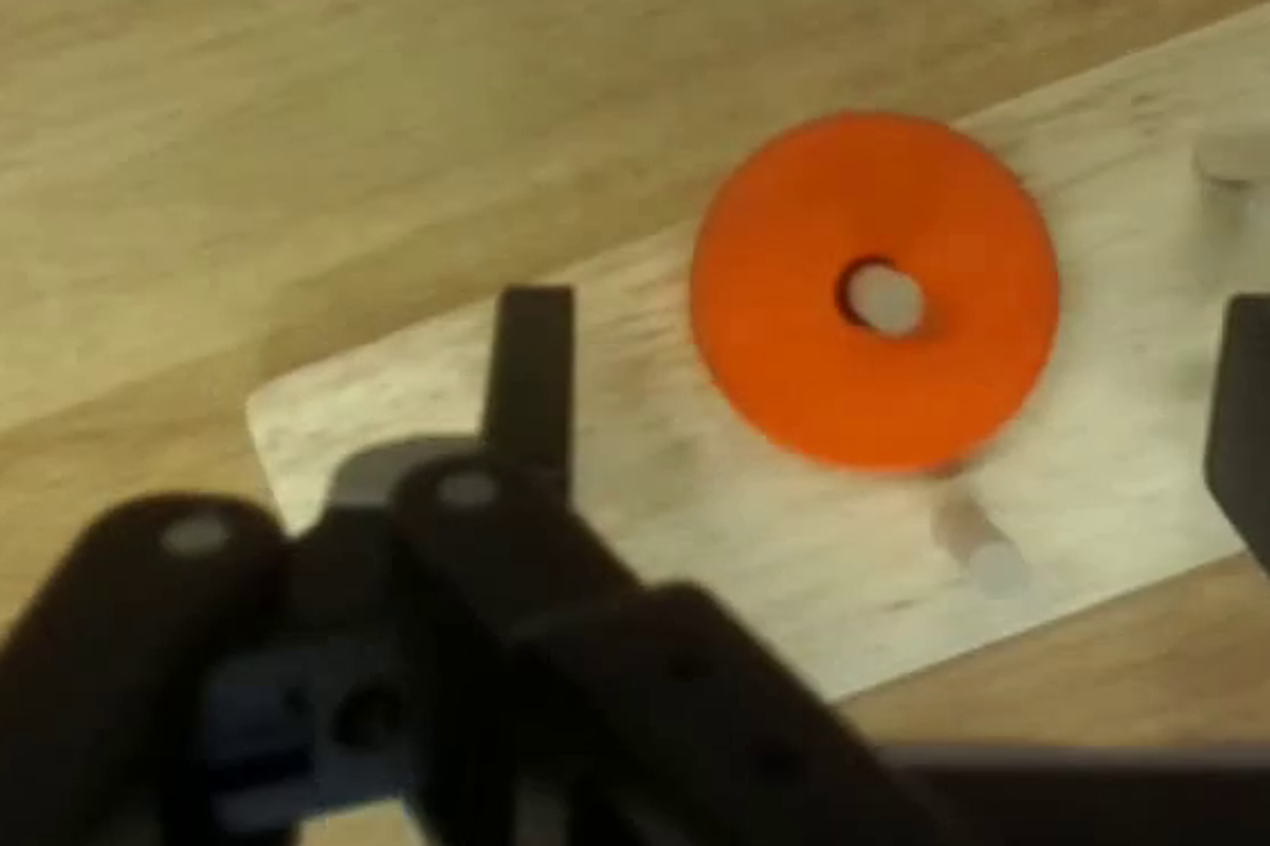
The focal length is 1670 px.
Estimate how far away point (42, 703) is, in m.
0.097
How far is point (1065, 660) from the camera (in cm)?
19.0
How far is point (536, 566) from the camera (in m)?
0.111
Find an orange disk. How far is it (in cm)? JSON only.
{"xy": [872, 188], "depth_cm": 18.1}
